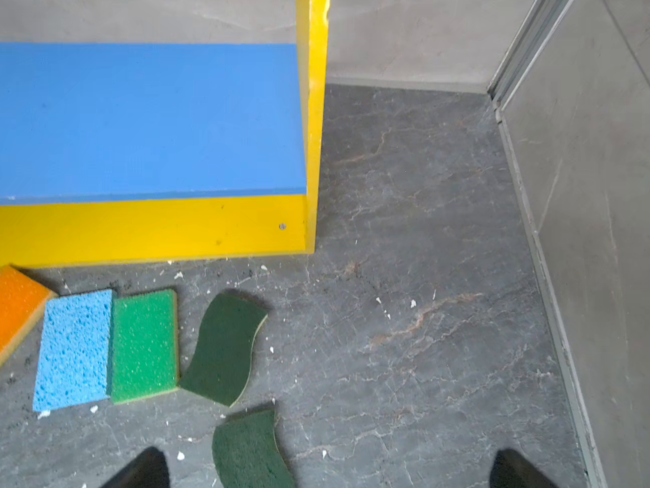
**If I widen the canvas only on the side opposite where the dark green sponge at (251, 467) lies relative to the gripper, do I extend the right or left edge?**
Right.

**From the camera's view, to sweep the bright green sponge at (144, 315) away from the gripper, do you sweep to the left?**
Yes.

**If I drag the dark green sponge at (251, 467) straight away from the bright green sponge at (144, 315), which way does it move in the image, right or left?**
Right.

